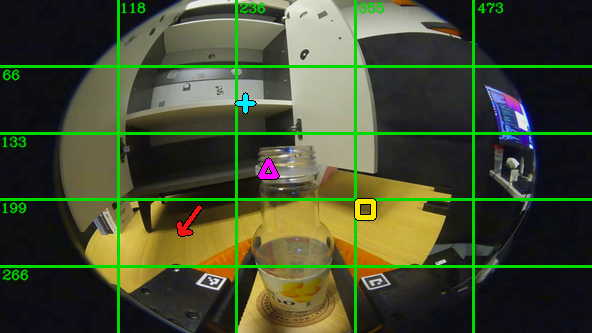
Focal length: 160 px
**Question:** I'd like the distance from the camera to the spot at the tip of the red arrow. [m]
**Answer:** 0.304 m

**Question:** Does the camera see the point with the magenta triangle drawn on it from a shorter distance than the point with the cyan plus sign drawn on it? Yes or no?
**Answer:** yes

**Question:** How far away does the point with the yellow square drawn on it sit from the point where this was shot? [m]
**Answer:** 0.381 m

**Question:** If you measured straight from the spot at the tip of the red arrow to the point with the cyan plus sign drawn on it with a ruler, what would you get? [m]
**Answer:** 0.412 m

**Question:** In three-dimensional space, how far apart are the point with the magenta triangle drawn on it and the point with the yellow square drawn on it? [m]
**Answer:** 0.370 m

